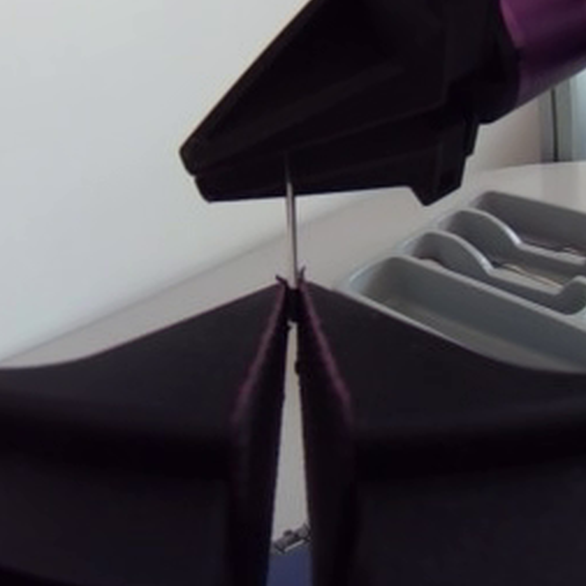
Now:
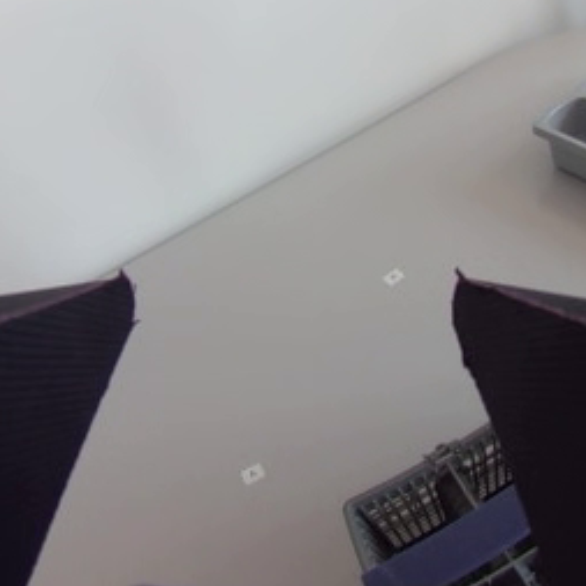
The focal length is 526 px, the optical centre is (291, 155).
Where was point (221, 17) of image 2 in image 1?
[36, 158]
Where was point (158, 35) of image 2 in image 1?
out of view
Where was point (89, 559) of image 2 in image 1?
out of view
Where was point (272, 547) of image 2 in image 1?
out of view
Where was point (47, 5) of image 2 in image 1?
out of view
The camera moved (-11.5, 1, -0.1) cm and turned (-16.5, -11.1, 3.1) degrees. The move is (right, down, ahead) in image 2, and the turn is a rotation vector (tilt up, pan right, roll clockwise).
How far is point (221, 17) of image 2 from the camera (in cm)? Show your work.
In image 1: (36, 158)
Lens distortion: too large to triangulate
Depth by eye ≈ 63.1 cm
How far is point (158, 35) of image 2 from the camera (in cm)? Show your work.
In image 1: out of view, so can't triangulate
Depth by eye ≈ 60.7 cm
